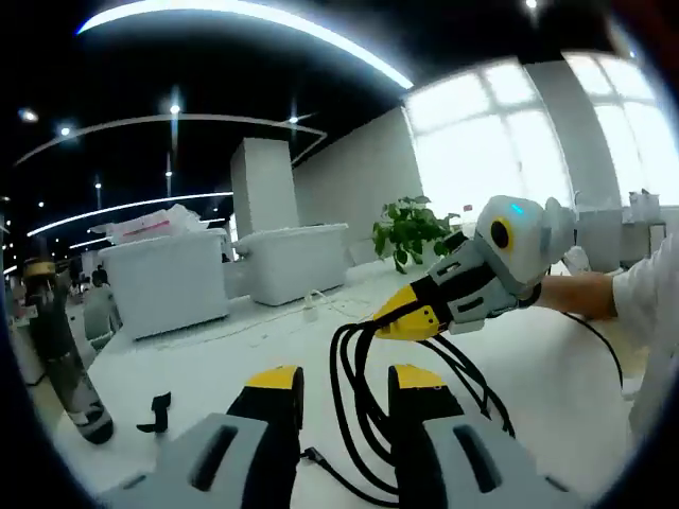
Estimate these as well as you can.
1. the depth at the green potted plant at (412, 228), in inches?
34.8 in or so.
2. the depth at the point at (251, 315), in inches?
24.9 in or so.
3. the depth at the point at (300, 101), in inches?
94.4 in or so.
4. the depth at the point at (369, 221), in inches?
124.2 in or so.
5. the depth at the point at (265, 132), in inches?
118.4 in or so.
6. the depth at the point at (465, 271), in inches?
7.5 in or so.
